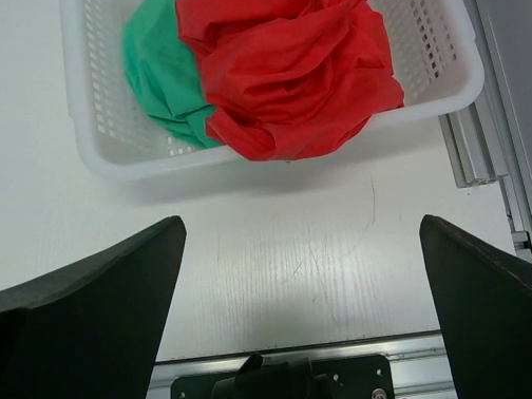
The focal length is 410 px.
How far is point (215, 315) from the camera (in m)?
0.394
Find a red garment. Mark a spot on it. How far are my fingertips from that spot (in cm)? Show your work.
Where the fingertips would meet: pixel (300, 225), depth ≈ 14.9 cm
Red garment: pixel (287, 34), depth ≈ 31.3 cm
Ahead = object depth - fingertip depth = 31.3 - 14.9 = 16.4 cm
Right of the fingertips ≈ -1.1 cm
Down from the fingertips ≈ -12.6 cm
Total distance = √(ahead² + right² + down²) = √(16.4² + (-1.1)² + (-12.6)²) = 20.7 cm
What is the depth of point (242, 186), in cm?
43.0
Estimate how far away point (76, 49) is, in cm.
34.5
